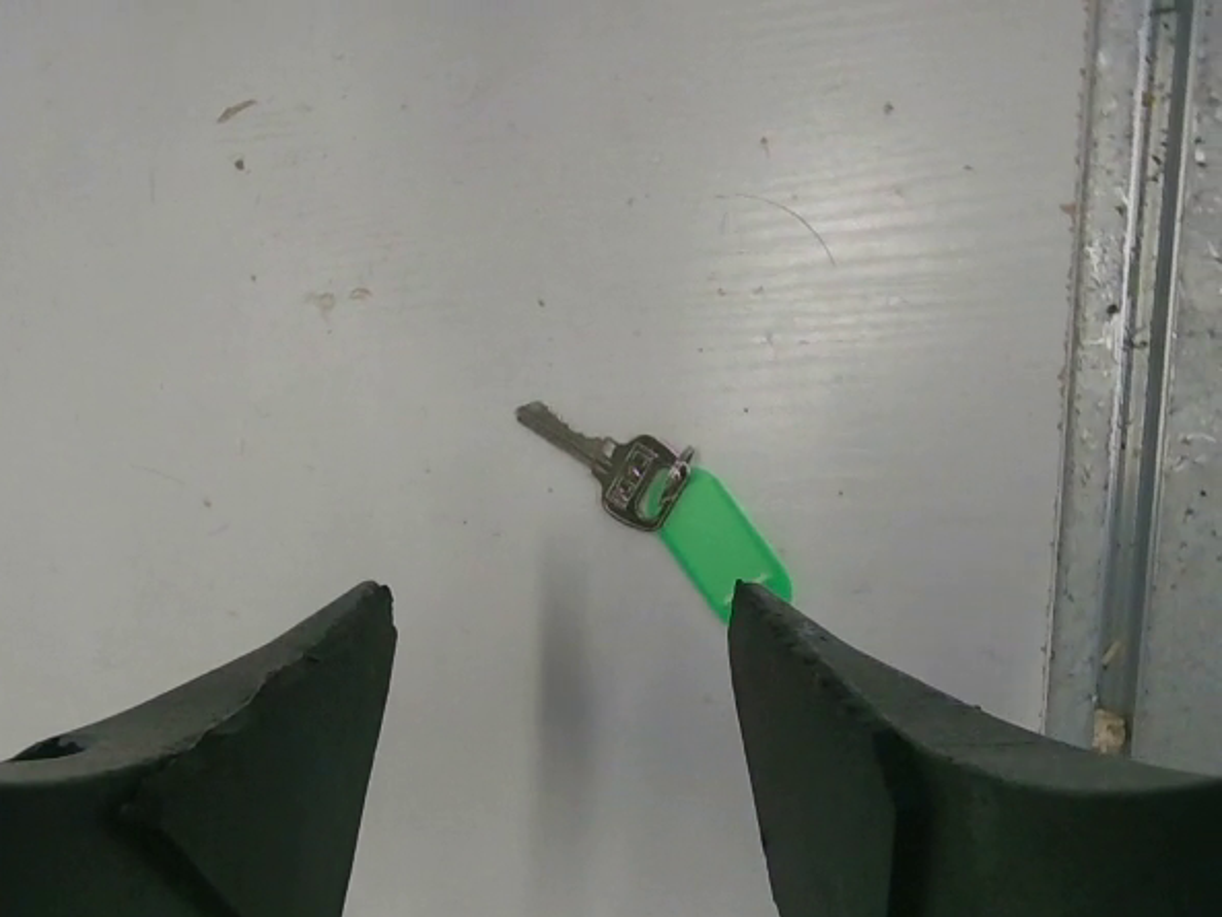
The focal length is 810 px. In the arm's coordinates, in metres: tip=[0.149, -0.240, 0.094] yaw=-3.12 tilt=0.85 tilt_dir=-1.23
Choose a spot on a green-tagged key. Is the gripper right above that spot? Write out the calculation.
Green-tagged key: pixel (652, 489)
Spot straight below the gripper: (660, 548)
Gap right in the image ≈ -0.002 m
Gap up in the image ≈ 0.016 m
Image right, in the arm's axes = (cos(yaw), sin(yaw)) = (cos(-3.12), sin(-3.12)) = (-1.000, -0.022)
Image up, in the arm's axes = (-sin(yaw), cos(yaw)) = (0.022, -1.000)
Move = gap right × image right + gap up × image up = -0.002 × (-1.000, -0.022) + 0.016 × (0.022, -1.000) = (0.002, -0.016) m
Target = tip + move = (0.149, -0.240) + (0.002, -0.016) = (0.151, -0.256) m
Distance to move = √(0.002² + (-0.016)²) = 0.016 m
Lined up (within 0.02 m)? 0.016 < 0.02, so yes
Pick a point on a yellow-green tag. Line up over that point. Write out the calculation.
Yellow-green tag: pixel (707, 534)
Spot straight below the gripper: (660, 548)
Gap right in the image ≈ 0.013 m
Gap up in the image ≈ 0.005 m
Image right, in the arm's axes = (cos(yaw), sin(yaw)) = (cos(-3.12), sin(-3.12)) = (-1.000, -0.022)
Image up, in the arm's axes = (-sin(yaw), cos(yaw)) = (0.022, -1.000)
Move = gap right × image right + gap up × image up = 0.013 × (-1.000, -0.022) + 0.005 × (0.022, -1.000) = (-0.013, -0.005) m
Target = tip + move = (0.149, -0.240) + (-0.013, -0.005) = (0.136, -0.245) m
Distance to move = √((-0.013)² + (-0.005)²) = 0.014 m
Lined up already (within 0.02 m)? 0.014 < 0.02, so yes
